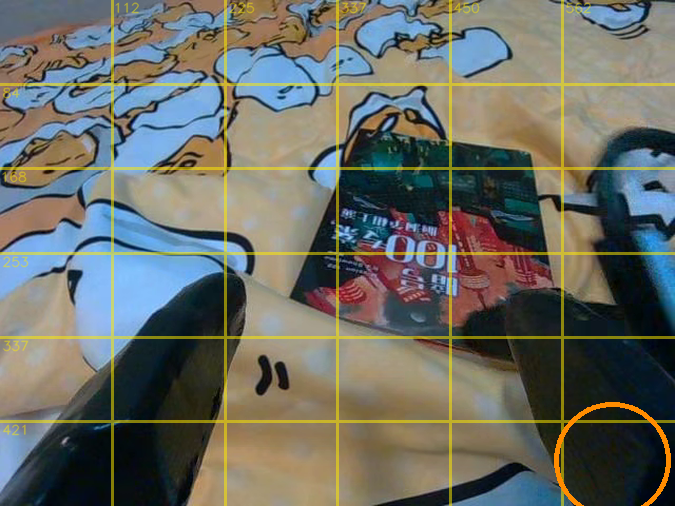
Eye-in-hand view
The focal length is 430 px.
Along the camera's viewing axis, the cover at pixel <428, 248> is 0.25 meters out.
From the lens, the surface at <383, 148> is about 0.33 meters away.
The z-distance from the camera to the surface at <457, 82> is 0.43 meters.
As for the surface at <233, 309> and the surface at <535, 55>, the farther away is the surface at <535, 55>.
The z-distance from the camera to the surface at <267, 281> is 0.24 meters.
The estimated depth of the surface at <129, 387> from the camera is 0.06 meters.
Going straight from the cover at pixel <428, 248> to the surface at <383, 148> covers 0.11 meters.
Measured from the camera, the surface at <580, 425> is 0.07 meters away.
